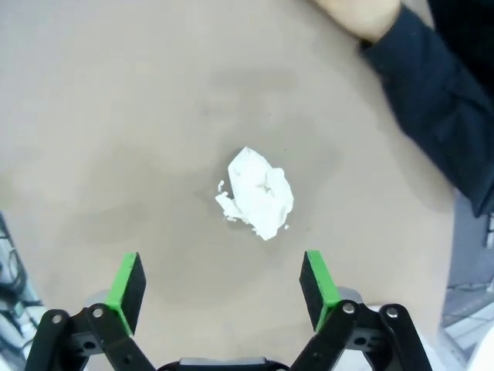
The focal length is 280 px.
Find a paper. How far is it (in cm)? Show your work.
Pixel: (261, 201)
Edge pixels: (229, 179), (289, 211)
Size in pixels = sqrt((289 - 229)**2 + (211 - 179)**2) = 68 px
Real size ~ 7.2 cm
Distance = focal length * real size / size in pixels = 280 * 7.2 / 68 = 29.6 cm
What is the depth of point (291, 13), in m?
0.239
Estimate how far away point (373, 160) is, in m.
0.281
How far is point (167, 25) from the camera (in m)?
0.239
